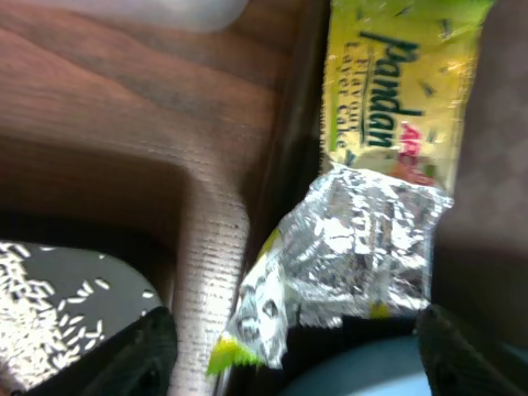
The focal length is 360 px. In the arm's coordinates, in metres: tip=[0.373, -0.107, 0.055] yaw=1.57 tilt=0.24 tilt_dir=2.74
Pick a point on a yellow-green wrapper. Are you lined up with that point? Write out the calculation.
Yellow-green wrapper: at (403, 42)
Going straight down, the gripper lands at: (283, 278)
Gap right in the image ≈ 0.038 m
Gap up in the image ≈ 0.077 m
Image right, in the arm's axes = (cos(yaw), sin(yaw)) = (cos(1.57), sin(1.57)) = (0.001, 1.000)
Image up, in the arm's axes = (-sin(yaw), cos(yaw)) = (-1.000, 0.001)
Move = gap right × image right + gap up × image up = 0.038 × (0.001, 1.000) + 0.077 × (-1.000, 0.001) = (-0.077, 0.038) m
New position = tip + move = (0.373, -0.107) + (-0.077, 0.038) = (0.296, -0.069) m
Length of the move = √((-0.077)² + 0.038²) = 0.086 m
Lined up (within 0.02 m)? 0.086 ≥ 0.02, so no
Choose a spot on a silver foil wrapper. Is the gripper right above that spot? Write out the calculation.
Silver foil wrapper: at (343, 263)
Going straight down, the gripper lands at: (283, 278)
Gap right in the image ≈ 0.024 m
Gap up in the image ≈ -0.001 m
Image right, in the arm's axes = (cos(yaw), sin(yaw)) = (cos(1.57), sin(1.57)) = (0.001, 1.000)
Image up, in the arm's axes = (-sin(yaw), cos(yaw)) = (-1.000, 0.001)
Move = gap right × image right + gap up × image up = 0.024 × (0.001, 1.000) + (-0.001) × (-1.000, 0.001) = (0.001, 0.024) m
New position = tip + move = (0.373, -0.107) + (0.001, 0.024) = (0.374, -0.083) m
Length of the move = √(0.001² + 0.024²) = 0.024 m
Lined up (within 0.02 m)? 0.024 ≥ 0.02, so no
